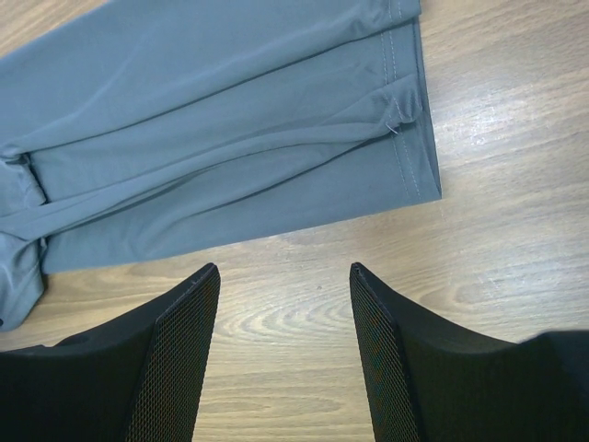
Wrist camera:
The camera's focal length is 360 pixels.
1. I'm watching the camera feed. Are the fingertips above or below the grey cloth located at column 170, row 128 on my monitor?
Below.
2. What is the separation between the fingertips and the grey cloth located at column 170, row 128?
Approx. 0.212m.
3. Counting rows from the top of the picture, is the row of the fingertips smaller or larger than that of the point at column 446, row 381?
Smaller.
